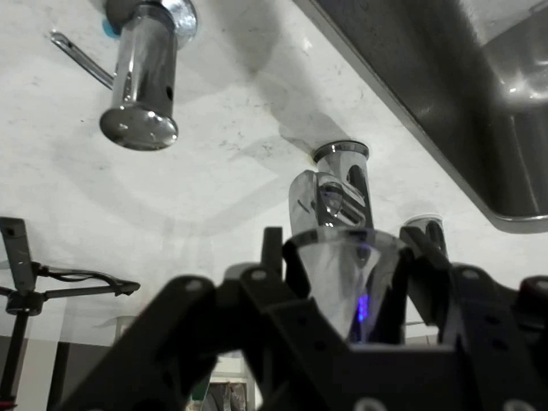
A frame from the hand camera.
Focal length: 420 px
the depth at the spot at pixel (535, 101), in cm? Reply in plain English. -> It's 63.3 cm away.
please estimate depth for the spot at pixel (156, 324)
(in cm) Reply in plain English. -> The camera is 10.0 cm from the spot at pixel (156, 324).
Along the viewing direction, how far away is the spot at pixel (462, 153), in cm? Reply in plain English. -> It's roughly 57.0 cm from the lens.
